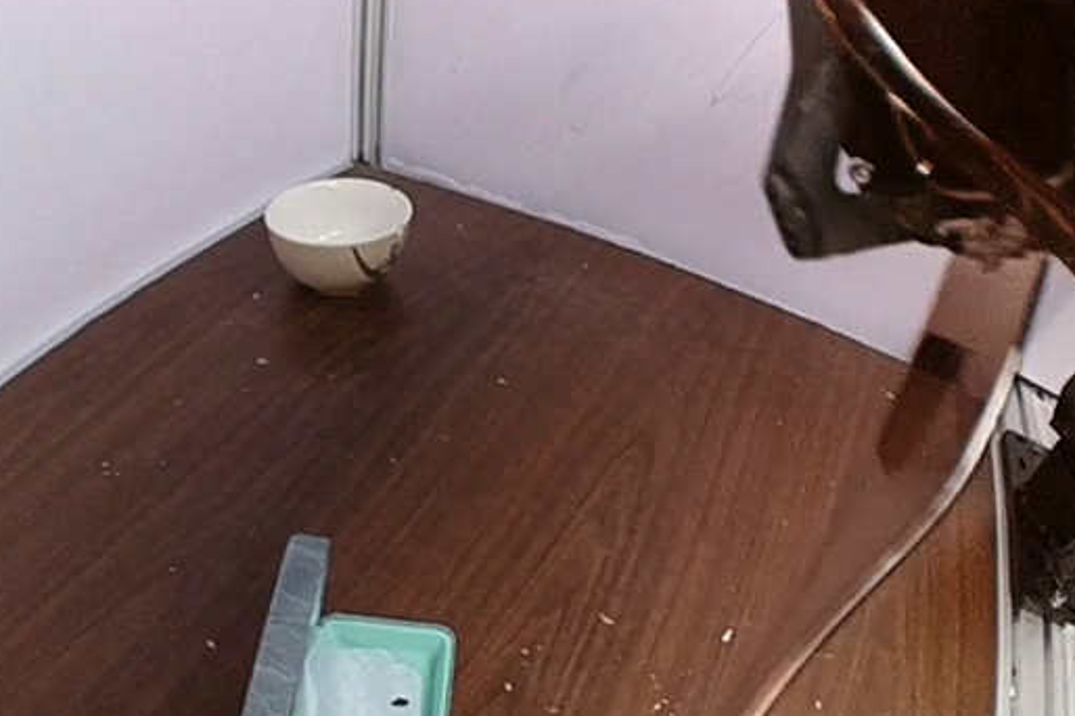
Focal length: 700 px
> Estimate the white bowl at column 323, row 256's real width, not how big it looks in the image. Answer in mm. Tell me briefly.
The white bowl at column 323, row 256 measures 101 mm across.
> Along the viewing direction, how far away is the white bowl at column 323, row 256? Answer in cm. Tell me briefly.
The white bowl at column 323, row 256 has a depth from the camera of 49.4 cm.
